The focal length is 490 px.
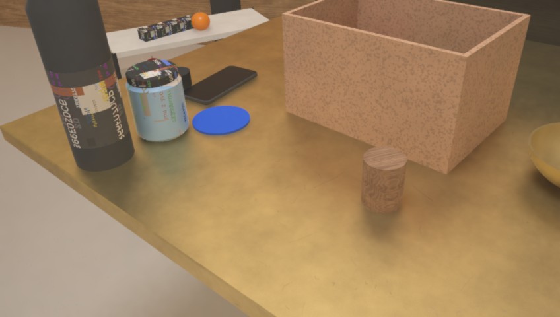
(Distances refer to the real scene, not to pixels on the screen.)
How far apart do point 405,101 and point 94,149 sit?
0.44 metres

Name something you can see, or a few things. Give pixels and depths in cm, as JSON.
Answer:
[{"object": "jar", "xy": [157, 100], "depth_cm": 73.2}, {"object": "coaster", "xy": [220, 120], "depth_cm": 81.9}, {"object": "phone", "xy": [218, 84], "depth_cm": 93.0}]

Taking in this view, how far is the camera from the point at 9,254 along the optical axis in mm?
1799

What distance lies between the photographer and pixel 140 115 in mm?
749

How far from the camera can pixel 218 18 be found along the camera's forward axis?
5.781ft

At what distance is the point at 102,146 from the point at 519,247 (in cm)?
55.5

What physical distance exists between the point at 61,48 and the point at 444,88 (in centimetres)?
48.6

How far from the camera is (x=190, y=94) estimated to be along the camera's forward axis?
89.9 cm

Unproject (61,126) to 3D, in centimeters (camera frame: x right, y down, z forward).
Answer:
(-37.6, -5.5, 83.5)

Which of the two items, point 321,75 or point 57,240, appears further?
point 57,240

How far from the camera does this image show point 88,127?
0.67 m

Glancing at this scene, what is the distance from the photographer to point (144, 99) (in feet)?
2.39

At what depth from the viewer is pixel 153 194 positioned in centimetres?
66.0

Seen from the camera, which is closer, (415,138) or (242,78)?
(415,138)

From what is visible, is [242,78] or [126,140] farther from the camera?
[242,78]

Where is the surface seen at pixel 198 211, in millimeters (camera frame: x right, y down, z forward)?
(-105, 68, 626)

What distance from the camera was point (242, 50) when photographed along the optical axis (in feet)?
3.61

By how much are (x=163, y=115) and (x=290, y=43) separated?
0.23 m
